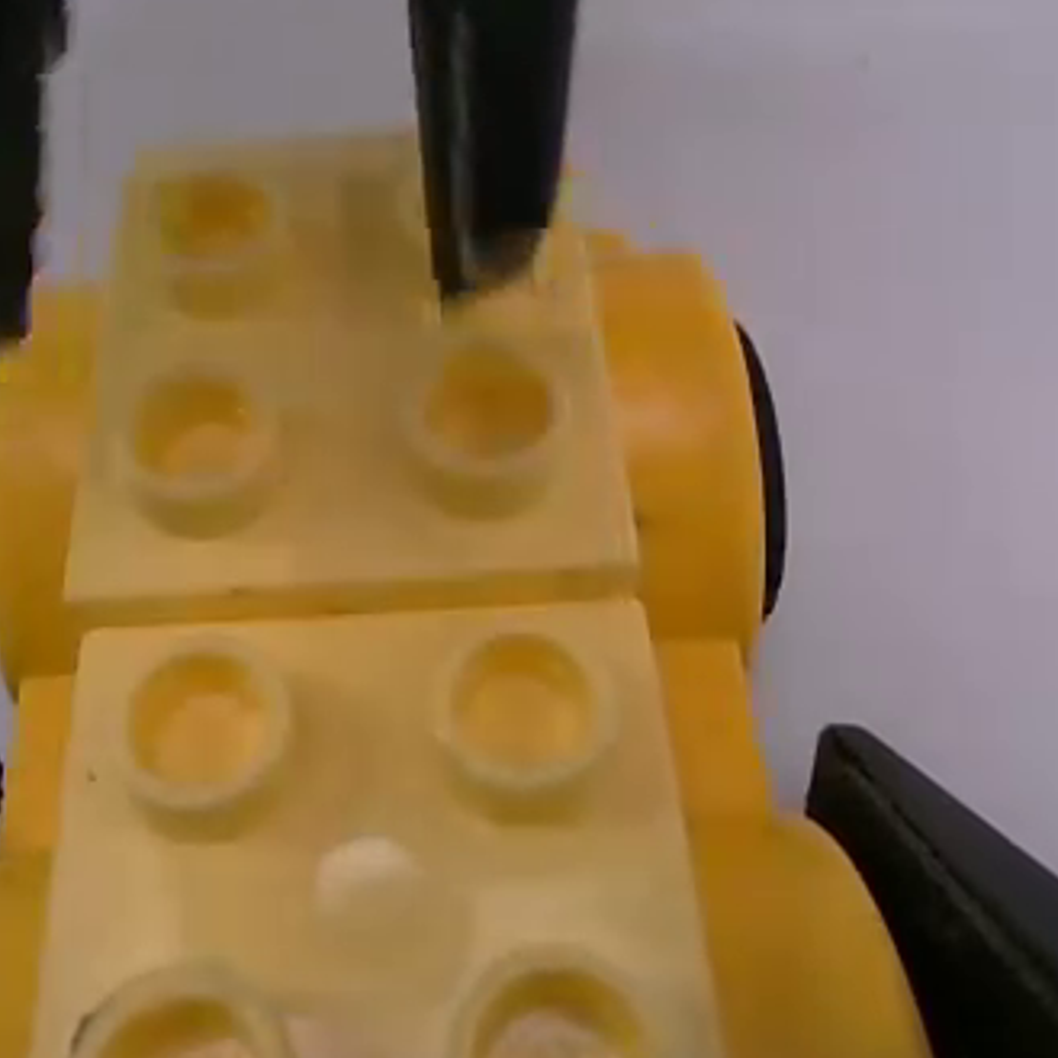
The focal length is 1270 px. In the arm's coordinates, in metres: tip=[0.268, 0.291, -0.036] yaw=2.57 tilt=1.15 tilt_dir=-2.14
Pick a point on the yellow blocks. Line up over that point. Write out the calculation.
Yellow blocks: at (364, 754)
Going straight down, the gripper lands at: (405, 808)
Error right in the image ≈ -0.001 m
Error up in the image ≈ -0.009 m (as if seen from straight overhead; perspective puts the point's pixel above the landing spot)
Image right, in the arm's axes = (cos(yaw), sin(yaw)) = (cos(2.57), sin(2.57)) = (-0.841, 0.541)
Image up, in the arm's axes = (-sin(yaw), cos(yaw)) = (-0.541, -0.841)
Move = error right × image right + error up × image up = -0.001 × (-0.841, 0.541) + (-0.009) × (-0.541, -0.841) = (0.006, 0.007) m
Target = tip + move = (0.268, 0.291) + (0.006, 0.007) = (0.274, 0.298) m
Length of the move = √(0.006² + 0.007²) = 0.009 m
Lined up before the move (within 0.02 m)? 0.009 < 0.02, so yes
